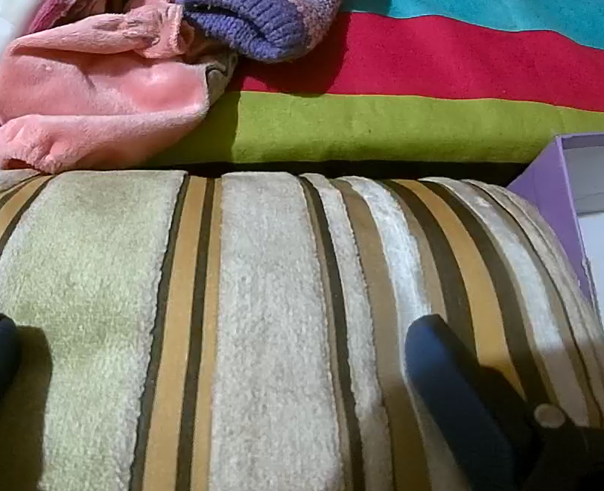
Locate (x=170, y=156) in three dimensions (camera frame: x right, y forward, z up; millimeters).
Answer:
(-64, 214, 43)

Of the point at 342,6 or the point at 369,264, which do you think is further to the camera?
the point at 342,6

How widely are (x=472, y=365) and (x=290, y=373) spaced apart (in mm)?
42

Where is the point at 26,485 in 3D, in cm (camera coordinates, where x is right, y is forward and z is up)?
(-5.6, 7.7, -5.5)

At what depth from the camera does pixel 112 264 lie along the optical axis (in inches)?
4.70

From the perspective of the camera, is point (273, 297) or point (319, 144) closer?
point (273, 297)

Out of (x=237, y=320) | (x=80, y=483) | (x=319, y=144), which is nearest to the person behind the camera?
(x=80, y=483)

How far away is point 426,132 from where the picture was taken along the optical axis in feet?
0.773

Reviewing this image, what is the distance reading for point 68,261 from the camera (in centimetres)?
11.8

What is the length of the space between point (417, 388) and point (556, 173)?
6.89 inches

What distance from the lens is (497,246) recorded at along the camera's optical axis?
0.488ft

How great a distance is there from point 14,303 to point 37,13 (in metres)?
0.153

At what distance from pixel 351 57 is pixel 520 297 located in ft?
0.566

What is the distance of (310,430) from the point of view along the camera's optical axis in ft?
0.319

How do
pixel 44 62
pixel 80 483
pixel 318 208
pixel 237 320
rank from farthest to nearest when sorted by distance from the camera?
pixel 44 62 > pixel 318 208 > pixel 237 320 > pixel 80 483

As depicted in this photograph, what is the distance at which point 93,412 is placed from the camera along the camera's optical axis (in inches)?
3.61

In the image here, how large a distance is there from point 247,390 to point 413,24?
0.252 metres

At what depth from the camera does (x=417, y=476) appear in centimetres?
9.4

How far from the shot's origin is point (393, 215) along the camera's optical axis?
5.89 inches

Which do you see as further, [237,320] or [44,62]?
[44,62]

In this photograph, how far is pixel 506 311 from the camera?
0.424ft

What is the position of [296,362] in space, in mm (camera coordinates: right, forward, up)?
(-1, 107, -28)

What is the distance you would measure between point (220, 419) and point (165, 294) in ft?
0.121
